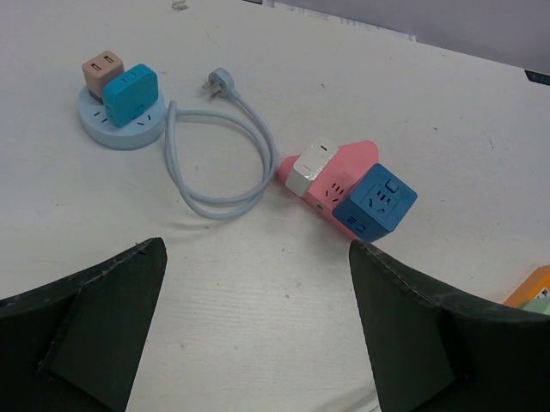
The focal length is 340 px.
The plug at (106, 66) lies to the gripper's left.
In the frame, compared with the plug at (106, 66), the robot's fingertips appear lower.
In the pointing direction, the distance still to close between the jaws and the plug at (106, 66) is 277 millimetres.
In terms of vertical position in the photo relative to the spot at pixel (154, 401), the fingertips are further up.
